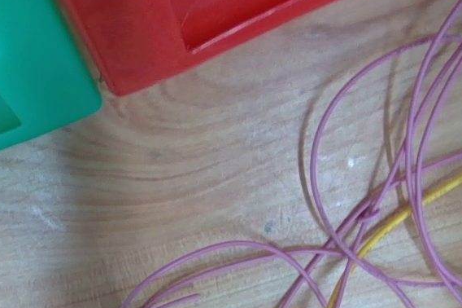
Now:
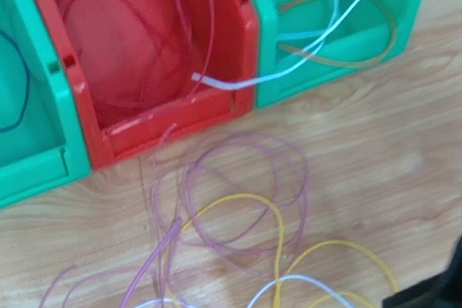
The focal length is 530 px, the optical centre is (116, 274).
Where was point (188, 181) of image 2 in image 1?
[420, 91]
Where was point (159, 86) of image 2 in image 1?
out of view
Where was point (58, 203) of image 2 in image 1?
[28, 160]
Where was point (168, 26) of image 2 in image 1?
out of view
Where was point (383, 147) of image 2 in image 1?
out of view
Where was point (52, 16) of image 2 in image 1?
out of view
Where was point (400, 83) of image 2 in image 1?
out of view
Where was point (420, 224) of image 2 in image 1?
out of view
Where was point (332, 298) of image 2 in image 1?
out of view
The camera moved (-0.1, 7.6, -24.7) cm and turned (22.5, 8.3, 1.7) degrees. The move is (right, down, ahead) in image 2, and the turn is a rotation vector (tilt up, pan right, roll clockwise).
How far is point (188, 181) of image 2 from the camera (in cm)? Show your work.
Match in image 1: (420, 91)
Lens distortion: small
With the camera's turn undone = (420, 91) rotated by (-22.5, -8.3, -1.7) degrees = (310, 304)
Parallax in y = 304 − 181 = 123 px
Pixels from centre = 304 − 274 = 30 px
Depth = (focal length × move down − pixels from centre × move ahead) ÷ parallax = (530 × 7.6 − 30 × (-24.7)) ÷ 123 = (4028 − (-741)) ÷ 123 = 4769 ÷ 123 = 38.8 cm
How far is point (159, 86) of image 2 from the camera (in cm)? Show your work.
Match in image 1: out of view, so can't triangulate
Depth by eye ≈ 38.3 cm
